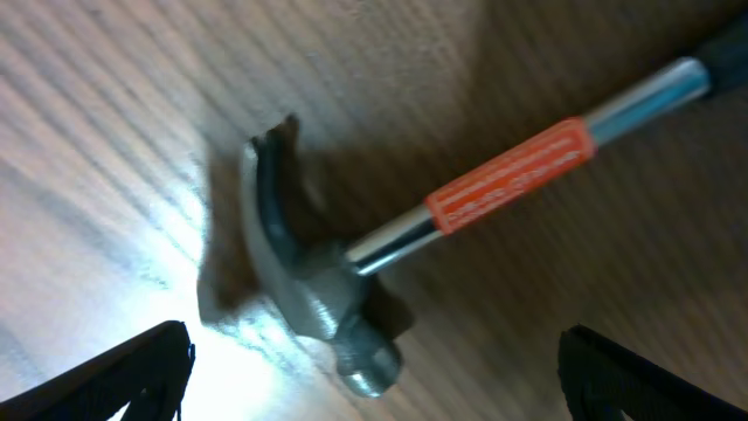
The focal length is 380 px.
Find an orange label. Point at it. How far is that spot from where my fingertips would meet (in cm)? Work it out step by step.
Where the fingertips would meet: pixel (373, 345), depth ≈ 9.5 cm
Orange label: pixel (523, 168), depth ≈ 7.8 cm
Ahead = object depth − fingertip depth = 7.8 − 9.5 = -1.7 cm
Right of the fingertips ≈ 3.1 cm
Down from the fingertips ≈ -4.2 cm
Straight-line distance = √(ahead² + right² + down²) = √((-1.7)² + 3.1² + (-4.2)²) = 5.5 cm
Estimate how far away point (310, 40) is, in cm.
8.3
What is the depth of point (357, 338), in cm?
9.0
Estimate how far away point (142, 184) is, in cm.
9.3
